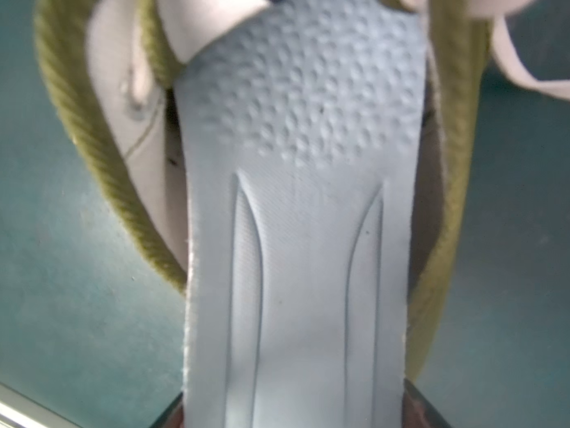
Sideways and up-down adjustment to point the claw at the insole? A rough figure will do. 2 mm left and 87 mm up
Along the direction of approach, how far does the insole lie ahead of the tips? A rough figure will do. About 7 mm
